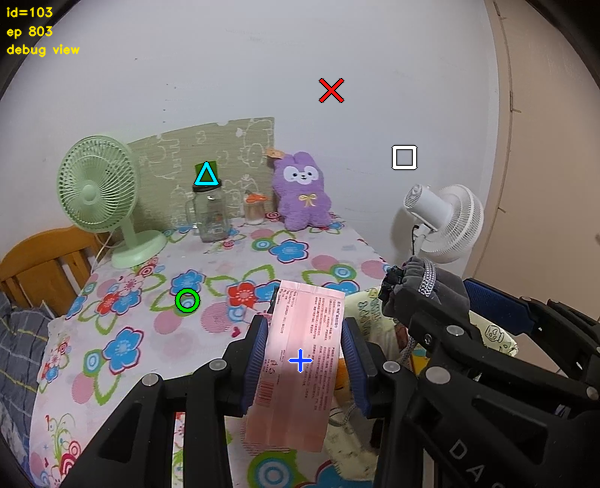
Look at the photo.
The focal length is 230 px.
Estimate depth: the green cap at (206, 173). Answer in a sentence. The z-distance from the camera to the green cap at (206, 173) is 450 mm.
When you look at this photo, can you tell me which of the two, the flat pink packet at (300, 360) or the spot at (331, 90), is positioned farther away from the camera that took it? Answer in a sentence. Checking the flat pink packet at (300, 360) against the spot at (331, 90), the farther from the camera turns out to be the spot at (331, 90).
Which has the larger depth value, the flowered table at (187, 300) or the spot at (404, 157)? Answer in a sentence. For the flowered table at (187, 300) versus the spot at (404, 157), the deeper object is the spot at (404, 157).
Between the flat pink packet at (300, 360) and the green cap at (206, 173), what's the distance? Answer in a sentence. The direct distance between the flat pink packet at (300, 360) and the green cap at (206, 173) works out to 471 mm.
